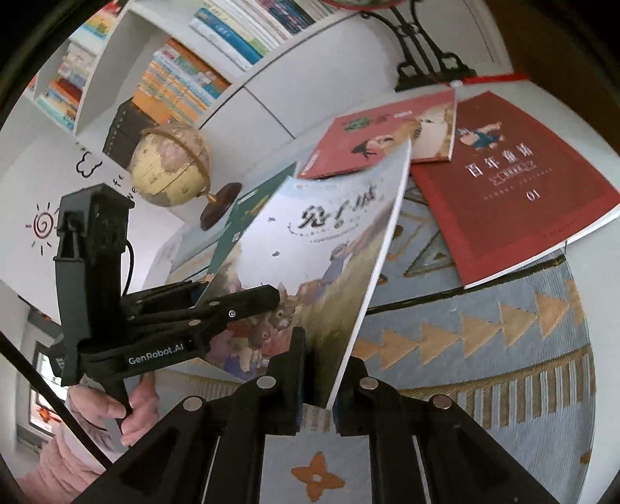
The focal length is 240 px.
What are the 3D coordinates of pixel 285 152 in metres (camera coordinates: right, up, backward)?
(-0.058, 0.256, -0.451)

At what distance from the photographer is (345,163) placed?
27.1cm

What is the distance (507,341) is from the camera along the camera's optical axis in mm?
101

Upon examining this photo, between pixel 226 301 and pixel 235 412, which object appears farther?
pixel 226 301

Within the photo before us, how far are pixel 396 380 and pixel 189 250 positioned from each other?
0.544 m

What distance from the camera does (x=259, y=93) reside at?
14.96 inches

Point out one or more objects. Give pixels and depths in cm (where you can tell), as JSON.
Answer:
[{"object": "globe", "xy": [171, 167], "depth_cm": 35.9}, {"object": "dark red book", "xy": [512, 182]}]

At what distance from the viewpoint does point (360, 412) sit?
6.9cm

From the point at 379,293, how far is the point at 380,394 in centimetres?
11.0

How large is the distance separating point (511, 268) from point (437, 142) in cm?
15.0

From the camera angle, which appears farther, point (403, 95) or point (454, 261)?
point (403, 95)

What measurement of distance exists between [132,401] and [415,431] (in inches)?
7.66

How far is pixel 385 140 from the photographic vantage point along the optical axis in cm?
24.3

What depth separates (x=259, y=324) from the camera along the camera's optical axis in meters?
0.175

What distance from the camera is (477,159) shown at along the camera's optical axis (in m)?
0.157

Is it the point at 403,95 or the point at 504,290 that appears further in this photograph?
the point at 403,95

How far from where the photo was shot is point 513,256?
0.369ft

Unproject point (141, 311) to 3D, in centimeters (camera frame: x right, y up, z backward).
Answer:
(-13.4, -2.8, -14.9)
